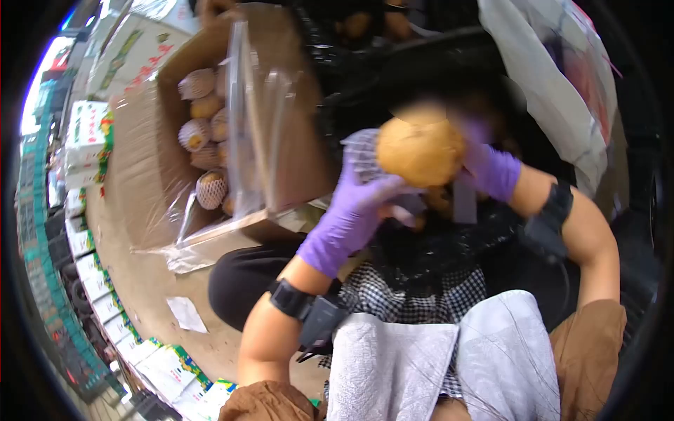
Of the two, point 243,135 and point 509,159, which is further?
point 243,135

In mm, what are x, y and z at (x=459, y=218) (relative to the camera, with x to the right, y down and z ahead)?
(266, 20, 424)

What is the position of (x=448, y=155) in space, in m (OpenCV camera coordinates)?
(0.100, -0.049, 0.175)

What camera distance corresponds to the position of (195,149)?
0.395m

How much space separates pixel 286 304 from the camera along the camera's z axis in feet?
0.739

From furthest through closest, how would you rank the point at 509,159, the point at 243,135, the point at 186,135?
the point at 186,135 > the point at 243,135 > the point at 509,159

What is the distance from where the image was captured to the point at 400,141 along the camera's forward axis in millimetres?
187

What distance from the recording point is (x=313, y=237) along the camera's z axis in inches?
9.61

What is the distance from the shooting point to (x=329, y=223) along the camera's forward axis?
23.6 cm

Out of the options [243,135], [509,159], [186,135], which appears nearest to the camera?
[509,159]

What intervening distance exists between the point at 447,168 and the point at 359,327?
0.184m

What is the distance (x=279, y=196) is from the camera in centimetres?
30.9

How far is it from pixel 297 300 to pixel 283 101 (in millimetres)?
289

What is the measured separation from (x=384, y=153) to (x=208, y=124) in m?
0.420

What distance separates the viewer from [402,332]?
0.226 meters

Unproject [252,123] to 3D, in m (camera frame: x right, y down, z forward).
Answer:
(-0.130, -0.130, 0.287)

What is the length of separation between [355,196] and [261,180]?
0.520 ft

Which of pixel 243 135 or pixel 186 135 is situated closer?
pixel 243 135

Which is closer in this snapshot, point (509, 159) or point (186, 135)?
point (509, 159)

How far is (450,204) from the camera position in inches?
17.70

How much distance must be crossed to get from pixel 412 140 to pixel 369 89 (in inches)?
7.77

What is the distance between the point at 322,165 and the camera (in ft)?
1.156

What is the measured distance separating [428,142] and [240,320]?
0.323 m
